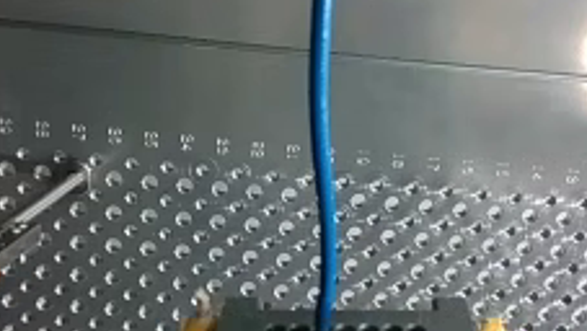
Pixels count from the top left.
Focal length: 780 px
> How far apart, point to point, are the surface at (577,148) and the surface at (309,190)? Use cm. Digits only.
15
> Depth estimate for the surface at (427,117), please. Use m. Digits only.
0.43
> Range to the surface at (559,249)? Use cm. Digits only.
45
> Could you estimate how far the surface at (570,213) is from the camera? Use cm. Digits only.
44
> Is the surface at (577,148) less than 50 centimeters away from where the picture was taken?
Yes.
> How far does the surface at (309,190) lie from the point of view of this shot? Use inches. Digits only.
18
